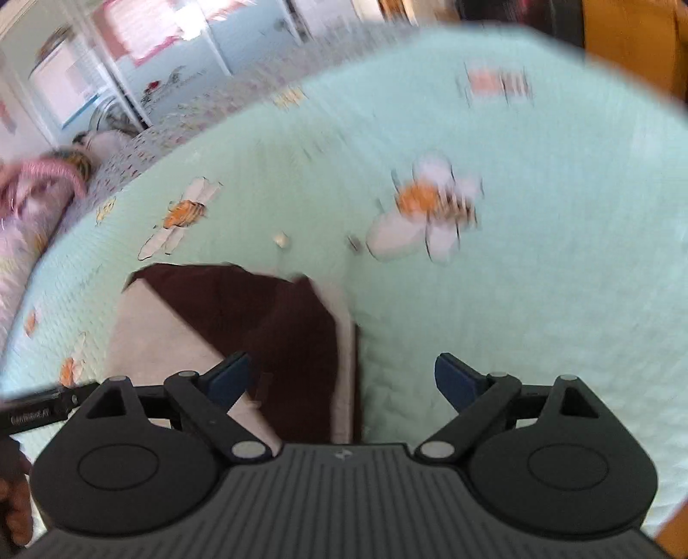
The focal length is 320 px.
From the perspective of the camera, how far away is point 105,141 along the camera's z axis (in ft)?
4.201

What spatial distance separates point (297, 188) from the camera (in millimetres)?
393

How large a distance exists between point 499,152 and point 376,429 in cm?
30.3

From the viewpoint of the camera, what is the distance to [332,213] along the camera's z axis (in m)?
0.337

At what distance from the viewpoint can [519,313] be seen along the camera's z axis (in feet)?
0.668

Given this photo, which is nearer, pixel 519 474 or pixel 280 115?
pixel 519 474

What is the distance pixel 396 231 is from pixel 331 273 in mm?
70

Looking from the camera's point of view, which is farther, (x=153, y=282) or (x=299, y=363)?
(x=153, y=282)

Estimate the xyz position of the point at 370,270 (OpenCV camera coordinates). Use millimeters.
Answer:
(21, -8, 274)

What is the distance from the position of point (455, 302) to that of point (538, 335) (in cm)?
6.8

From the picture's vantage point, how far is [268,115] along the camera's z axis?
0.619m

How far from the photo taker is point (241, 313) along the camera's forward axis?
8.73 inches

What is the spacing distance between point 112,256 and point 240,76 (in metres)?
0.973

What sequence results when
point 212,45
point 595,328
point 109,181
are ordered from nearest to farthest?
point 595,328, point 109,181, point 212,45

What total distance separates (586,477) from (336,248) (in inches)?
10.99

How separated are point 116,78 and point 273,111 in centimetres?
193.2

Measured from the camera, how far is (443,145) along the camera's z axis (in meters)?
0.343

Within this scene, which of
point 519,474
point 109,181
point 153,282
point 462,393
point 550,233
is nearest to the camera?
point 519,474

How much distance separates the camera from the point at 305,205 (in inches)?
14.29

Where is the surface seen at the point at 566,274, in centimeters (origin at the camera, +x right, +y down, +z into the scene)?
(16.9, -0.4, 20.4)

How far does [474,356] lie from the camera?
0.655ft

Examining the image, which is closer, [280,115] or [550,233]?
[550,233]

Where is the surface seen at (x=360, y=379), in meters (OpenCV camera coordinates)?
(0.011, 0.070, 0.220)
